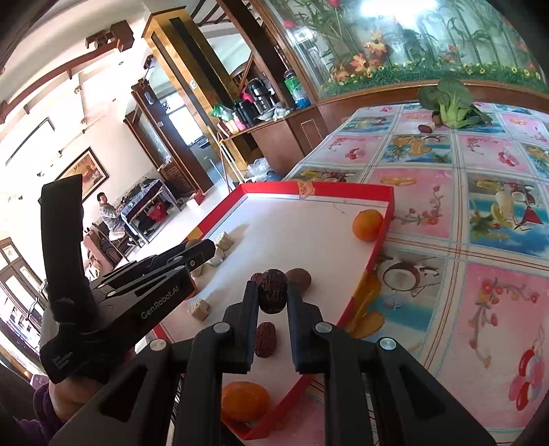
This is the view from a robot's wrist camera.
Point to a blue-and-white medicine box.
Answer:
I can't find the blue-and-white medicine box in this picture.
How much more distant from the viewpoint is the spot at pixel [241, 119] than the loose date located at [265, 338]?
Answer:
1.366 m
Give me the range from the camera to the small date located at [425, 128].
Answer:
0.286 m
